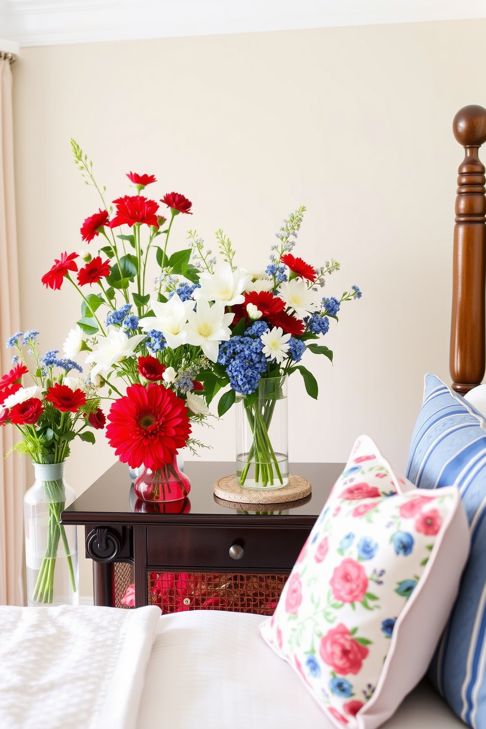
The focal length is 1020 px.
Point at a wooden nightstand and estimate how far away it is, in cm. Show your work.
Position in the image: (194, 542)
Edges: (87, 546), (306, 536)
Apparent size = √((306 − 87)² + (546 − 536)²) = 219 px
Actual size ≈ 43.1 cm
Depth = focal length × actual size / apparent size = 1020 × 43.1 / 219 = 200.7 cm
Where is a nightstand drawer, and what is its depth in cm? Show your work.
Position in the image: (225, 546)
Edges: (148, 546), (301, 546)
Apparent size = 301 − 148 = 153 px
Actual size ≈ 30.0 cm
Depth = focal length × actual size / apparent size = 1020 × 30.0 / 153 = 200.0 cm
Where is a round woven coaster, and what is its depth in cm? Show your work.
Position in the image: (261, 494)
Edges: (213, 491), (311, 490)
Apparent size = √((311 − 213)² + (491 − 490)²) = 98 px
Actual size ≈ 19.5 cm
Depth = focal length × actual size / apparent size = 1020 × 19.5 / 98 = 203.0 cm
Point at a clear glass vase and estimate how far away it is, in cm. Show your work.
Position in the image: (49, 540)
Edges: (46, 464), (54, 604)
Apparent size = √((54 − 46)² + (604 − 464)²) = 140 px
Actual size ≈ 28.6 cm
Depth = focal length × actual size / apparent size = 1020 × 28.6 / 140 = 208.4 cm
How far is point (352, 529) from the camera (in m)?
1.419
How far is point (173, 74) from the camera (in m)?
2.668
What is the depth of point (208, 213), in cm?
269.0
